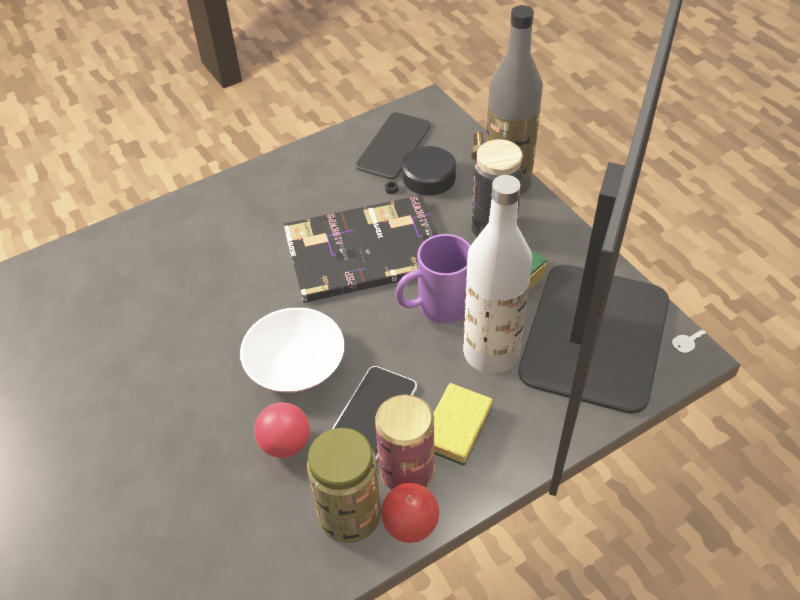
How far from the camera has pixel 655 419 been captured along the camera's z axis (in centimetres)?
111.1

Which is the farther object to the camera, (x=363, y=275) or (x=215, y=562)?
(x=363, y=275)

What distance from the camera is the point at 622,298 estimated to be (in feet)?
3.988

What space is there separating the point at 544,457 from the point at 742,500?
1057 millimetres

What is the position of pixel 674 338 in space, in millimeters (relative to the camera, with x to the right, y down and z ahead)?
(369, 52, 1178)

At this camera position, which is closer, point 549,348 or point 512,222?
point 512,222

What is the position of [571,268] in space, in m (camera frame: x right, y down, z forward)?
(0.245, -0.045, 1.254)

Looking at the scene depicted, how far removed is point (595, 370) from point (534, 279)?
0.547 ft

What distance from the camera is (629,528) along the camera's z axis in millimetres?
1889

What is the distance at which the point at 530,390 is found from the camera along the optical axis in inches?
44.67

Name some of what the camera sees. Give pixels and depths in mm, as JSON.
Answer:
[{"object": "bottle", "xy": [497, 285], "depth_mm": 1017}, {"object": "can", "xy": [429, 170], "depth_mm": 1358}]

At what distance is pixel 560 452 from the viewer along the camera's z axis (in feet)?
2.812

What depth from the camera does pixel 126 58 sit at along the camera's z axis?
3052mm

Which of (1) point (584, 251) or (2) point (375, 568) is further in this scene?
(1) point (584, 251)

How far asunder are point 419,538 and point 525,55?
2.148 ft

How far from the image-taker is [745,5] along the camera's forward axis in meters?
3.153

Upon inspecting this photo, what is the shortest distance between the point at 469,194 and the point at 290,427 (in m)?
0.518

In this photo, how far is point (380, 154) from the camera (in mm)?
1426
